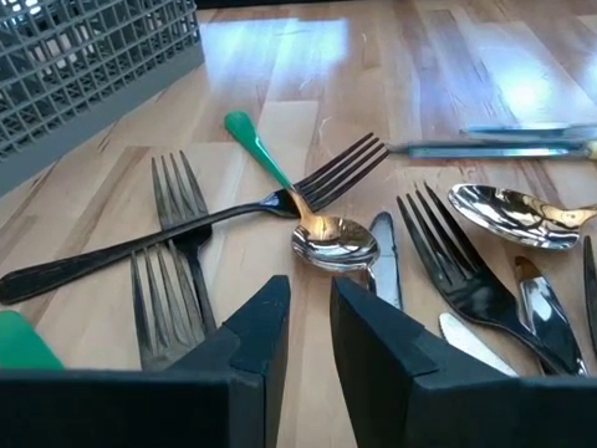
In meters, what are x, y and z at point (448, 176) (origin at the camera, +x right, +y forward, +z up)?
(0.084, 0.232, 0.027)

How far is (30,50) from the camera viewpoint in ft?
0.798

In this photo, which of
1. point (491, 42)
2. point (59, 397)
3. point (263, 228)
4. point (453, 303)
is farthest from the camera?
point (491, 42)

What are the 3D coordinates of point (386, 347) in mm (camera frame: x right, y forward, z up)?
(14, 67, -21)

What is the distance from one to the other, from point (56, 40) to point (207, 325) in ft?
0.712

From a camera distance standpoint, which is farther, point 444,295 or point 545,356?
point 444,295

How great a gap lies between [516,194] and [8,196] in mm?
295

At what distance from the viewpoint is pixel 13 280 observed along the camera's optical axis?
0.194 metres

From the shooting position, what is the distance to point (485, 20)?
1.270 feet

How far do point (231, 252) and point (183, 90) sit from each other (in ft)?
0.636

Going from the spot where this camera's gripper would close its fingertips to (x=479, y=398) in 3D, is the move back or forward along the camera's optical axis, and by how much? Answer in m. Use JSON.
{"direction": "back", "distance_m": 0.066}

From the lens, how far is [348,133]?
269mm

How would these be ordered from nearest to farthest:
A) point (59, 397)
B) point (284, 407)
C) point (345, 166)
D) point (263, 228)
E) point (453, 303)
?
1. point (59, 397)
2. point (284, 407)
3. point (453, 303)
4. point (263, 228)
5. point (345, 166)

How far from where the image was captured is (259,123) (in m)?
0.286

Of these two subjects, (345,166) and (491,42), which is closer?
(345,166)

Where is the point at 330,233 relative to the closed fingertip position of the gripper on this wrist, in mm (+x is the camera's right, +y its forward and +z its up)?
(12, 83, 16)

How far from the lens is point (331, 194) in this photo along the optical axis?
0.738ft

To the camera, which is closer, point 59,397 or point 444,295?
point 59,397

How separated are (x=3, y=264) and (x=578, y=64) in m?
0.409

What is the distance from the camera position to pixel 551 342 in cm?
15.5

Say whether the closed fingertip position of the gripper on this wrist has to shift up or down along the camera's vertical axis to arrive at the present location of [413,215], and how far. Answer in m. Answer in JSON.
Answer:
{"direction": "up", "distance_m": 0.024}

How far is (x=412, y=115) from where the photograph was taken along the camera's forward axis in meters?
0.280

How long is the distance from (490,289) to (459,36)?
280 millimetres

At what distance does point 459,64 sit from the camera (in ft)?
1.080

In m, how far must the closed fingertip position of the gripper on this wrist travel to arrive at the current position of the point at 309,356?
0.059

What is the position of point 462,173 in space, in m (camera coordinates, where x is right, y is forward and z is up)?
(0.092, 0.232, 0.028)

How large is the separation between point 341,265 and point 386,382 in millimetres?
113
